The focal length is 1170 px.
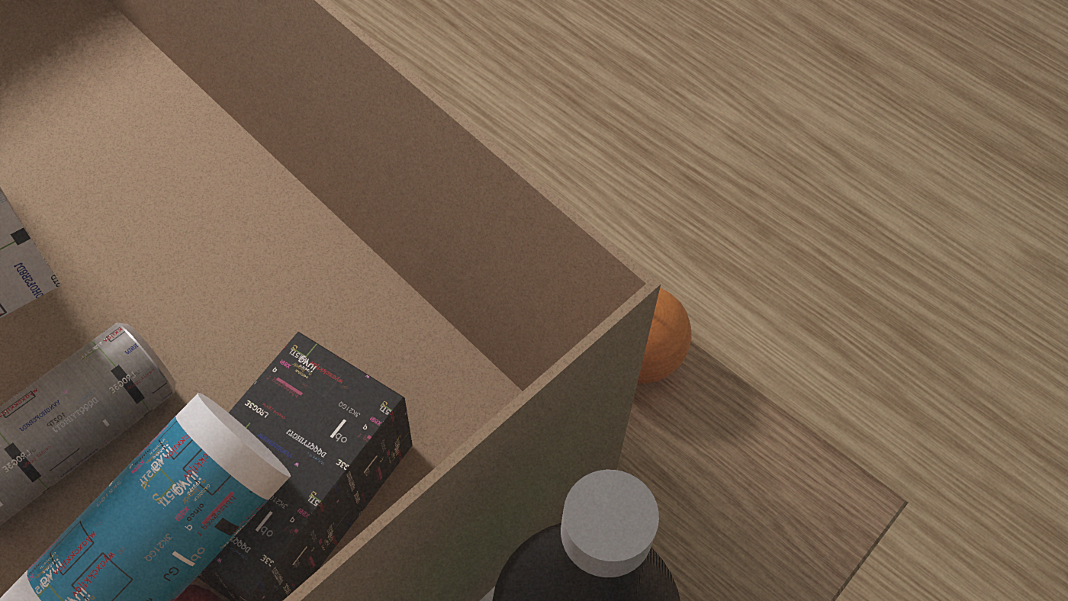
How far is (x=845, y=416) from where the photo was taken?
5.694ft

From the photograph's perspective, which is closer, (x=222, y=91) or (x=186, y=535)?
(x=186, y=535)

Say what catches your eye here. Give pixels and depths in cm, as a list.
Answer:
- box (324,459): 61.7 cm

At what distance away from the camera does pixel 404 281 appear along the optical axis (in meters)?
0.752

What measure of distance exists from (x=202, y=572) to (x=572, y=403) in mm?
235

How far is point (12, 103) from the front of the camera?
0.815 metres

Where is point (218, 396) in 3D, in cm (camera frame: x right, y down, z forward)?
(-19.1, 5.8, 70.9)

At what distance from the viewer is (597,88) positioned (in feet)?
6.668

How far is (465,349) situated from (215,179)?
213mm

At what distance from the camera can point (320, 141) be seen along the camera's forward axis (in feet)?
2.317

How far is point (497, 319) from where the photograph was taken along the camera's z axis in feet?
2.197

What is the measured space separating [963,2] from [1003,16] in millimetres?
75

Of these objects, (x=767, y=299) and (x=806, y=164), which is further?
(x=806, y=164)

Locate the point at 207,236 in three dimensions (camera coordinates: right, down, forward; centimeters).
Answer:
(-21.3, -4.2, 76.5)

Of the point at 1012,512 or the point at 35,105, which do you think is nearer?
the point at 35,105

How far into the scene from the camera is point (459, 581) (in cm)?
59.1

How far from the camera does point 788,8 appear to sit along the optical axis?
213.7 cm

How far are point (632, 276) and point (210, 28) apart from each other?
14.30 inches
